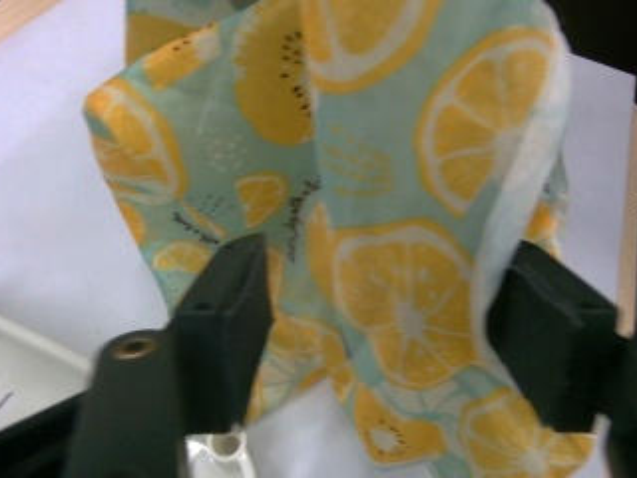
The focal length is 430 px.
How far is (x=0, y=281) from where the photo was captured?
0.830 feet

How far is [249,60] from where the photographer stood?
126 mm

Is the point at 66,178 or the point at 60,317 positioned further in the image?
the point at 66,178

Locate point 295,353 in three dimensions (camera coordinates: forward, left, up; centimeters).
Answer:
(21.5, 1.1, -5.7)

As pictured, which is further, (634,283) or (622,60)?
(622,60)

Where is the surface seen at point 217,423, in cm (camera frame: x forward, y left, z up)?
(7.4, 1.7, -3.2)

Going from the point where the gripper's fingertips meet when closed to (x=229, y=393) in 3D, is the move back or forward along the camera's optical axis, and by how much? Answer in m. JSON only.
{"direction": "back", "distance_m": 0.040}

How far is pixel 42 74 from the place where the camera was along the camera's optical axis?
34.1 centimetres

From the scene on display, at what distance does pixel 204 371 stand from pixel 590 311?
6.4 centimetres

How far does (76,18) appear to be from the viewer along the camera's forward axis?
379 mm

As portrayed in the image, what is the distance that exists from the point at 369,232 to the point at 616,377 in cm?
5.1

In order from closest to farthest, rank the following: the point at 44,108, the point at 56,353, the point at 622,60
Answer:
the point at 56,353, the point at 44,108, the point at 622,60

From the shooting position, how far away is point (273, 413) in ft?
0.740

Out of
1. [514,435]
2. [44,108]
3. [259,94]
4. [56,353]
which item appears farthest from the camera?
[44,108]

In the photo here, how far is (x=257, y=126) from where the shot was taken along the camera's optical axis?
144 mm

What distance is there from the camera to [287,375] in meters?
0.217

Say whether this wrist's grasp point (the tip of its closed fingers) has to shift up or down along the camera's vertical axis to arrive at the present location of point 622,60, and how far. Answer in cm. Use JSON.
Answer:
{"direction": "up", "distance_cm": 46.9}

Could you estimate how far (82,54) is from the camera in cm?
35.6

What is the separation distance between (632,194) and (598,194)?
35 millimetres

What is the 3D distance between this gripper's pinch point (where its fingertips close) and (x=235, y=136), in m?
0.067

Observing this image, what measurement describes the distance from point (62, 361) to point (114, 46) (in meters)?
0.272

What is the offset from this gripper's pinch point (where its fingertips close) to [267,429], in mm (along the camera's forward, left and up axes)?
(109, 40, -90)

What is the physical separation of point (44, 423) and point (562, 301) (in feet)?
0.272

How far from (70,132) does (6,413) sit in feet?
0.624

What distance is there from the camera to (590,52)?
1.082m

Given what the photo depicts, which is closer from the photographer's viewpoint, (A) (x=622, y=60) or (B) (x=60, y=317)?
(B) (x=60, y=317)

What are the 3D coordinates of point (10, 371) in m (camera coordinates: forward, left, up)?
(0.226, 0.158, -0.068)
